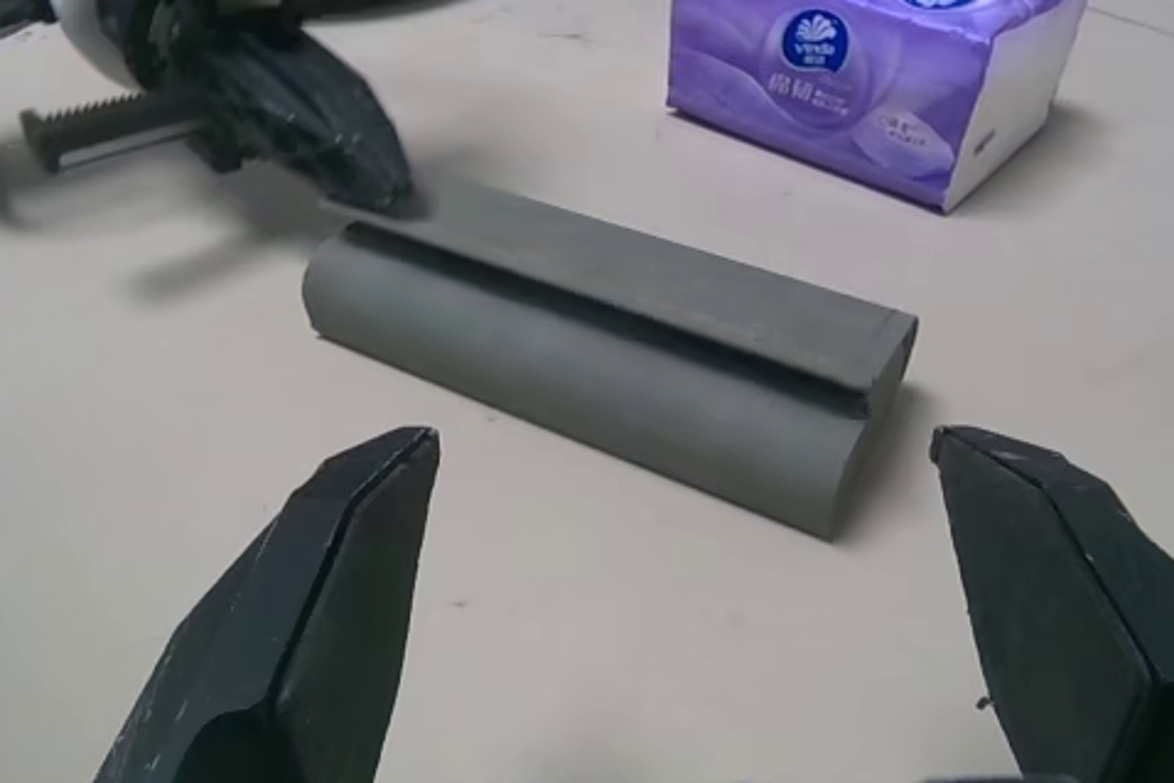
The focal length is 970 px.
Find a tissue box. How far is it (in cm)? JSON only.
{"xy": [882, 67], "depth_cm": 31.1}
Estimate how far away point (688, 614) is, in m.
0.20
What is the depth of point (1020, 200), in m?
0.33
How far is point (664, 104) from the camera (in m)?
0.39
